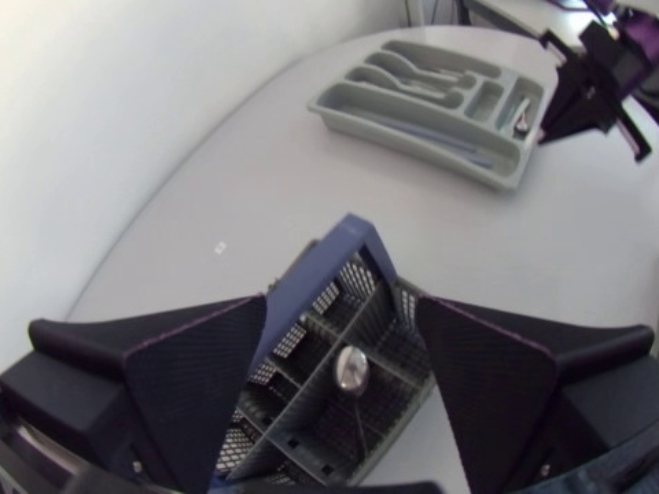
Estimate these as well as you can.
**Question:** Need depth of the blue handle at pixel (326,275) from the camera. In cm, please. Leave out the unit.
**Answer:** 14.6

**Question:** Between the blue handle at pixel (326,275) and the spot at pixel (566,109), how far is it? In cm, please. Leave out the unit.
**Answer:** 27.7

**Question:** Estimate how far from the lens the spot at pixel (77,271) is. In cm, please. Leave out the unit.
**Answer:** 50.1

